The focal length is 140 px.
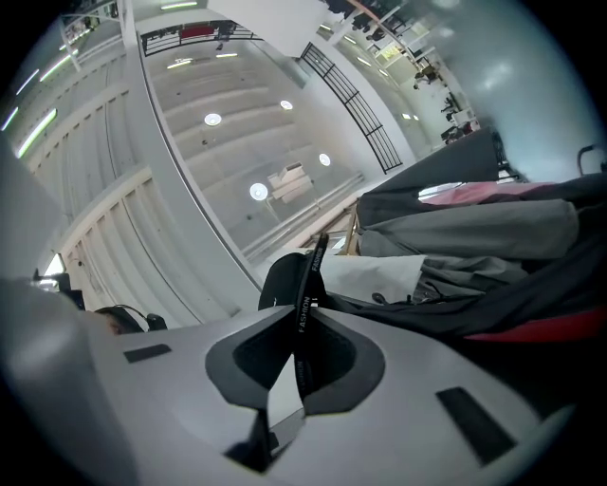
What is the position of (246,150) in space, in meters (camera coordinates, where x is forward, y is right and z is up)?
(4.655, -2.020, 3.276)

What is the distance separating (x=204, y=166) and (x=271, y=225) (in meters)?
3.067

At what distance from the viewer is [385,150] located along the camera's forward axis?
4.173 metres

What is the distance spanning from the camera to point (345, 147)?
5074 millimetres

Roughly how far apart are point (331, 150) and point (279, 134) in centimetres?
231.5

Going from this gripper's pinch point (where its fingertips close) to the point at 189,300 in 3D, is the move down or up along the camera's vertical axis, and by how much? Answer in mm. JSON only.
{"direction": "down", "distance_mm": 601}

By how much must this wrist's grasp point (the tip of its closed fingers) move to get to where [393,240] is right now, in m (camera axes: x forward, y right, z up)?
(0.224, 0.244, 0.048)

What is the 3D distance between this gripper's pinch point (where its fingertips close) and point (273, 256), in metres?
3.399

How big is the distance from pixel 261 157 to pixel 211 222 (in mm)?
4611

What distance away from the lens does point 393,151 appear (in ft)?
13.094

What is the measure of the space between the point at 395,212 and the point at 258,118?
22.930 ft

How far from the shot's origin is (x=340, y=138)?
16.074 ft

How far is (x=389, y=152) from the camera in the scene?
13.531 feet

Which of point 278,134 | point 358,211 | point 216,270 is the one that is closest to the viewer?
point 358,211

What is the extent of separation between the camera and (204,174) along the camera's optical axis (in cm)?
397.9

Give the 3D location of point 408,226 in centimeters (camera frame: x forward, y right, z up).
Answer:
(30.5, 26.6, 3.0)

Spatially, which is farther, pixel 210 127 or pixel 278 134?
pixel 278 134

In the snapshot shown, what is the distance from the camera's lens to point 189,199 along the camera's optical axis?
1.067 meters

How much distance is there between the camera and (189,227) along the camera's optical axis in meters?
1.067

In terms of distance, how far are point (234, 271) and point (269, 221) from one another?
3.492 meters

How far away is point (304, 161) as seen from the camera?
5.518 m

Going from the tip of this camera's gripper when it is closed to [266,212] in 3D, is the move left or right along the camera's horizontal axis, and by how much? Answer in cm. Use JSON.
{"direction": "left", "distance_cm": 114.0}

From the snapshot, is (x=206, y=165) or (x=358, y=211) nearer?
(x=358, y=211)

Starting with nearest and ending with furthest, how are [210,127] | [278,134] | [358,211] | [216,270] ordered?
[358,211], [216,270], [210,127], [278,134]

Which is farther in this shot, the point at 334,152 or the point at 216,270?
the point at 334,152

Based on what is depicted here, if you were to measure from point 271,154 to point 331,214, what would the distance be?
3.333 m

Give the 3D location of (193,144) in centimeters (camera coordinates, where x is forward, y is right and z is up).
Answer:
(369.8, -368.2, 321.8)
